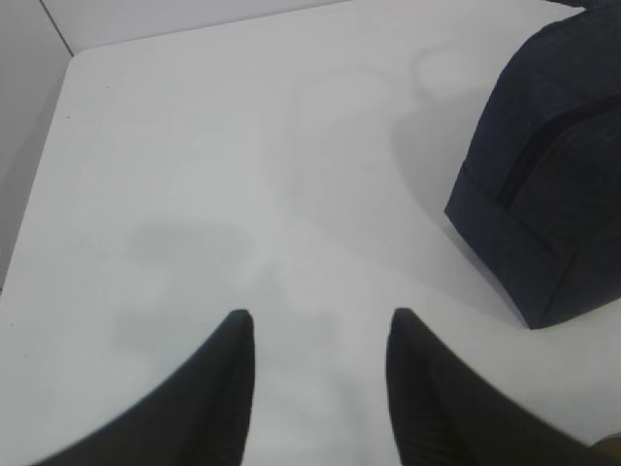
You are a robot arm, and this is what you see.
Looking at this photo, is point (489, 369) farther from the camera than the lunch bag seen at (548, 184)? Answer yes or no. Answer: Yes.
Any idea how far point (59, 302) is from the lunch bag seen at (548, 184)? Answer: 384 millimeters.
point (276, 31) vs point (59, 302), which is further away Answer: Point (276, 31).
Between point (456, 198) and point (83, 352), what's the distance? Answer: 312 millimeters.
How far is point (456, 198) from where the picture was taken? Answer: 352 millimeters.
